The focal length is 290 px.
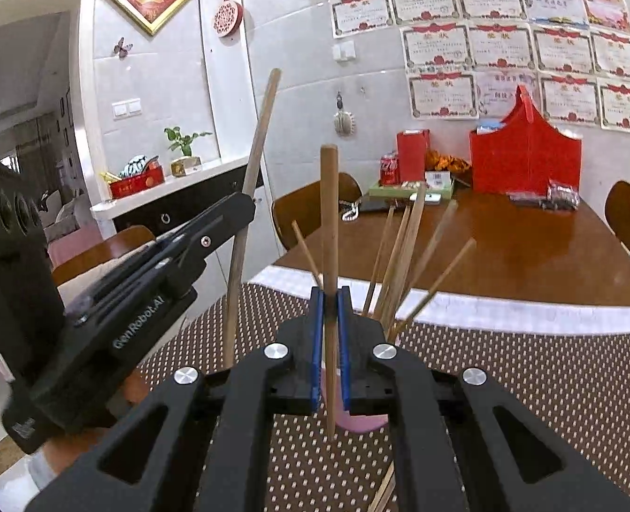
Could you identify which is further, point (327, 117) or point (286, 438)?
point (327, 117)

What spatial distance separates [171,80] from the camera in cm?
125.3

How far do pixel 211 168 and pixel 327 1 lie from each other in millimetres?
994

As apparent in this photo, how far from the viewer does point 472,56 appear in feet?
2.669

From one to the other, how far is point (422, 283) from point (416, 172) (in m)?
0.653

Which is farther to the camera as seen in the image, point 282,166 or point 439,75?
point 282,166

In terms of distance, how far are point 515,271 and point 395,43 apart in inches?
41.14

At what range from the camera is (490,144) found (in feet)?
2.592

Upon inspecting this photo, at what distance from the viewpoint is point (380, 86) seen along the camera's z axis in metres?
1.070

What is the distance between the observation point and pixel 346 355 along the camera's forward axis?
0.086 meters

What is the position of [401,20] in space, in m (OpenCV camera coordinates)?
(0.355, -0.973, 0.878)

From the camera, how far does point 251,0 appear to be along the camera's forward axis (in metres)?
1.126

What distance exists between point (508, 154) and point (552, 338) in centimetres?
72.5

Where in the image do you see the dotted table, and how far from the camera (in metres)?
(540,384), 0.251 metres

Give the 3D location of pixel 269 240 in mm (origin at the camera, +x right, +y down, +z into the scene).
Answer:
(-283, -92, 1780)

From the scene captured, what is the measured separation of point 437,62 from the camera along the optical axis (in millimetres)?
898

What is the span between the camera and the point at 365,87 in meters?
1.103

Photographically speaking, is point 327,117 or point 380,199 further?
point 327,117
